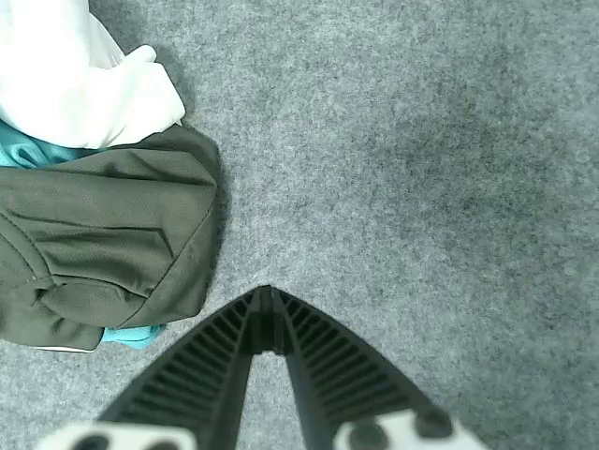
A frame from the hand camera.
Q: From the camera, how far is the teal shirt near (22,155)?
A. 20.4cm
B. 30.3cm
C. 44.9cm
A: A
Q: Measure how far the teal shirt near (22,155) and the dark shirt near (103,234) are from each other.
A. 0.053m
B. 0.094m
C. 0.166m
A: A
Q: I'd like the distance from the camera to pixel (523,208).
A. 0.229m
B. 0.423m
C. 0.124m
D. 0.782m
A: A
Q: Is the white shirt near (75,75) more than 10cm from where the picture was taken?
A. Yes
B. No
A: A
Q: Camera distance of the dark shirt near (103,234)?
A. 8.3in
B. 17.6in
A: A
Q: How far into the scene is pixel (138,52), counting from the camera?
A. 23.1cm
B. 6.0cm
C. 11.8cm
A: A
